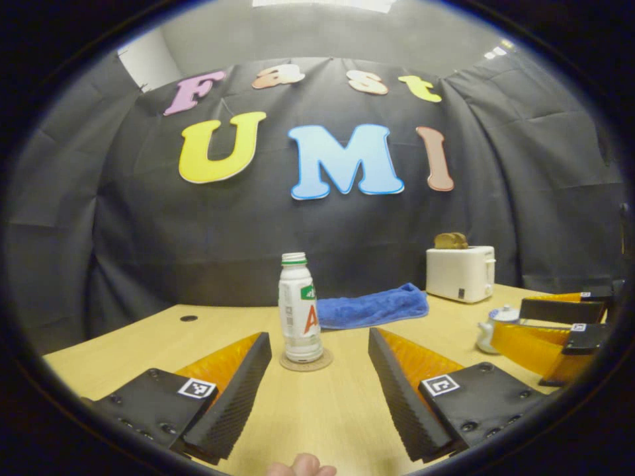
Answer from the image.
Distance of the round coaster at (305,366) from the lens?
Looks like 28.3 centimeters.
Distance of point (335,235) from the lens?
Looks like 68.1 centimeters.
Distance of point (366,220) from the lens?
Looks like 68.6 centimeters.
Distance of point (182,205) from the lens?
Looks like 67.5 centimeters.
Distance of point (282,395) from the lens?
Looks like 20.5 centimeters.
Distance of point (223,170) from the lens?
Looks like 68.1 centimeters.
